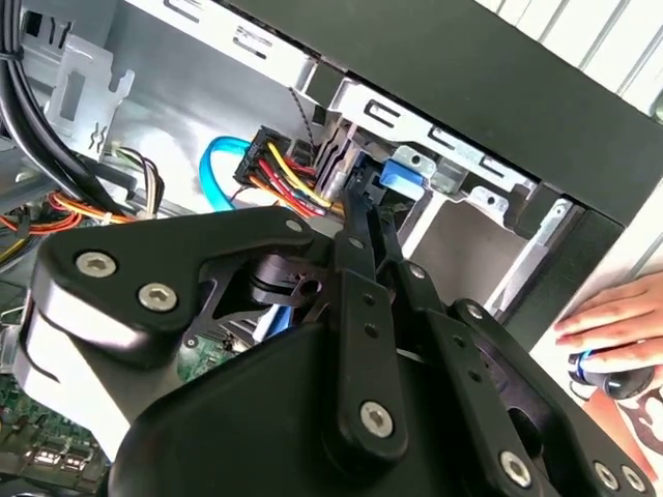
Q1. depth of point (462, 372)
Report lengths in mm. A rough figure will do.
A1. It's about 82 mm away.

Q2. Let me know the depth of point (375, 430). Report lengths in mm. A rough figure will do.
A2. I'd estimate 62 mm.

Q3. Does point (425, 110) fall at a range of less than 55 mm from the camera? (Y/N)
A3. N

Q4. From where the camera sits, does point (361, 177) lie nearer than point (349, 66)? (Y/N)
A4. N

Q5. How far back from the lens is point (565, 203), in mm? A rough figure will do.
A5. About 156 mm.

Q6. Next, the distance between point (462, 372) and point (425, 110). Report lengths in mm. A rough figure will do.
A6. It comes to 88 mm.

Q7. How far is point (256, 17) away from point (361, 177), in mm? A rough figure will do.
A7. Straight line: 71 mm.

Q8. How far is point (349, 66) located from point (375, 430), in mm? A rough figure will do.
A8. Somewhere around 107 mm.

